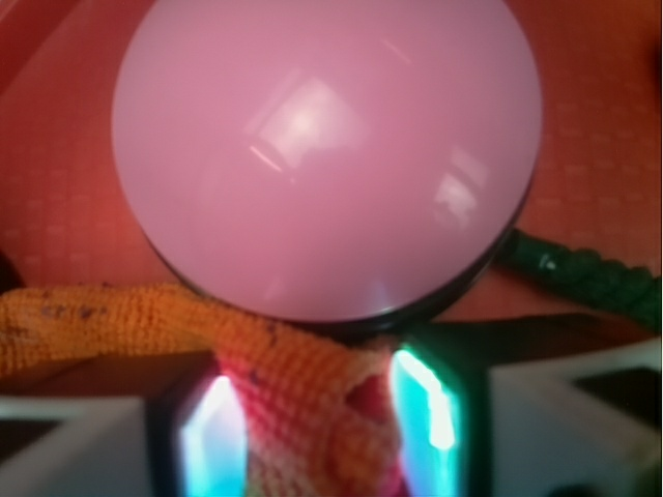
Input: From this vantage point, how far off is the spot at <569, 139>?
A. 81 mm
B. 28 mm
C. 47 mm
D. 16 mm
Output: A
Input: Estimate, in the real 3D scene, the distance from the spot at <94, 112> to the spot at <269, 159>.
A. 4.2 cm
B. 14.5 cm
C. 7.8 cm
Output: C
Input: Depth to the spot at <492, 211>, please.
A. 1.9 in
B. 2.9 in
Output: A
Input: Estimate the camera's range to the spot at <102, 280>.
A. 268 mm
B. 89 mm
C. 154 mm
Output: B
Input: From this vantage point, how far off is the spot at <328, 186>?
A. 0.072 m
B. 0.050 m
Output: B
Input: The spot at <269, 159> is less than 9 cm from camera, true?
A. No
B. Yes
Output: B
